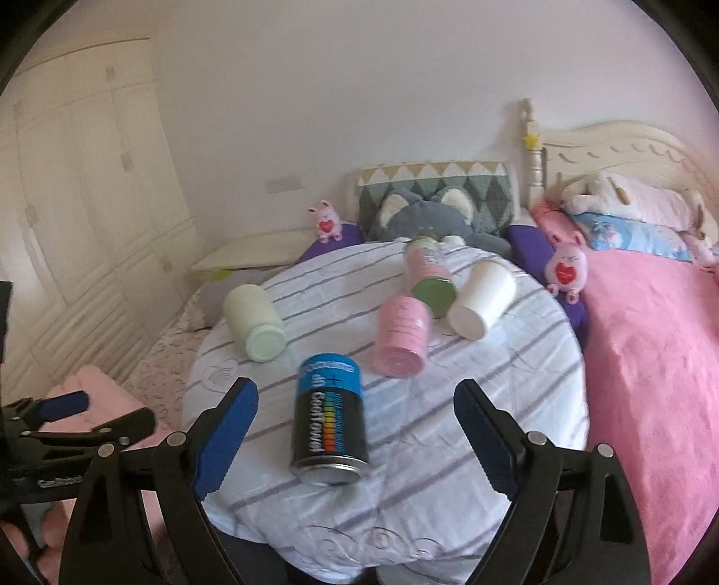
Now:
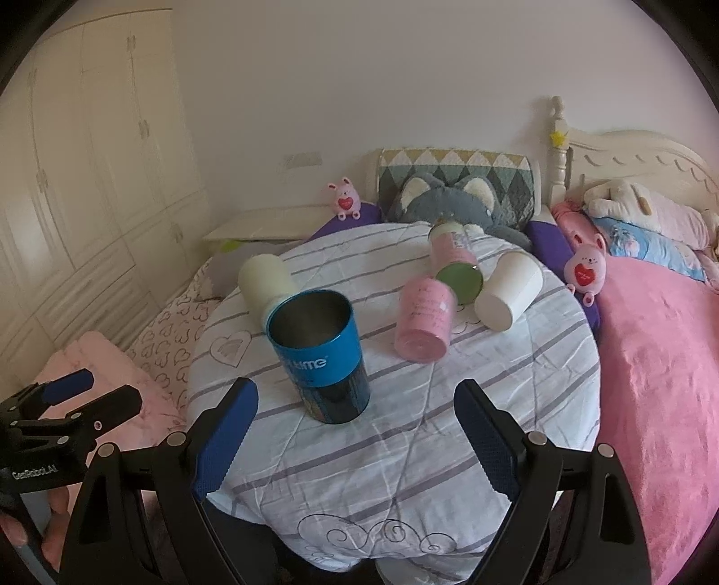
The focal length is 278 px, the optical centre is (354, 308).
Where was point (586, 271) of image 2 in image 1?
[567, 269]
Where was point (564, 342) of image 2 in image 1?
[542, 343]
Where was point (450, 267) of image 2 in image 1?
[422, 283]
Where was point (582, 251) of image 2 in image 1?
[561, 250]
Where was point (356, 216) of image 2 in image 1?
[338, 238]
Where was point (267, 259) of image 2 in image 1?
[248, 290]
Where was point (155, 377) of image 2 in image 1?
[153, 409]
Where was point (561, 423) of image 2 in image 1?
[541, 424]
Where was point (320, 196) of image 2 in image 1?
[303, 220]
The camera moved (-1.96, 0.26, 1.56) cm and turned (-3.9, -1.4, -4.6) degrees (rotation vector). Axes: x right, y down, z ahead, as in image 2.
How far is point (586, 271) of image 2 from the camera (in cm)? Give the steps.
Same point in image 1: (567, 269)
Lens distortion: too large to triangulate
Depth: about 46.9 cm
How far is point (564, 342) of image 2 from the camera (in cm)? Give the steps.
Same point in image 1: (542, 343)
Lens distortion: too large to triangulate
Depth: about 25.8 cm
